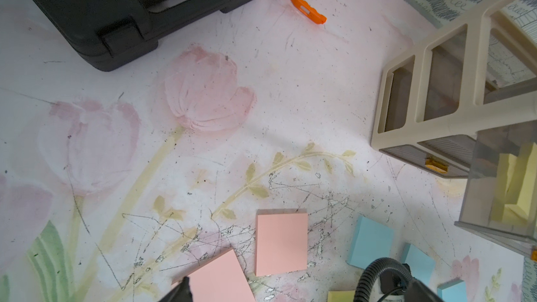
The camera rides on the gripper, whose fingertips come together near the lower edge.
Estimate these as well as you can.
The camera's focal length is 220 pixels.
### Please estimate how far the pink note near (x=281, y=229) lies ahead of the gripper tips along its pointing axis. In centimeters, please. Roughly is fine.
18 cm.

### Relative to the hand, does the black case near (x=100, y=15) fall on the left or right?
Left.

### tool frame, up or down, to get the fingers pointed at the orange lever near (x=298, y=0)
Up.

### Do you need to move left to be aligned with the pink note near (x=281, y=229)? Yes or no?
Yes.

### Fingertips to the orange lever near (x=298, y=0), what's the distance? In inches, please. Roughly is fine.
15 in.

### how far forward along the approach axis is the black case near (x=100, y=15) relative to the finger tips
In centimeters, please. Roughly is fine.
17 cm.

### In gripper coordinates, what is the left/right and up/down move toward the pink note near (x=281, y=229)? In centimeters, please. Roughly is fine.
3 cm to the left, 12 cm down.

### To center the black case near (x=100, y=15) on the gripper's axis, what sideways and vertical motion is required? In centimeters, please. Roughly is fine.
18 cm to the left, 12 cm up.

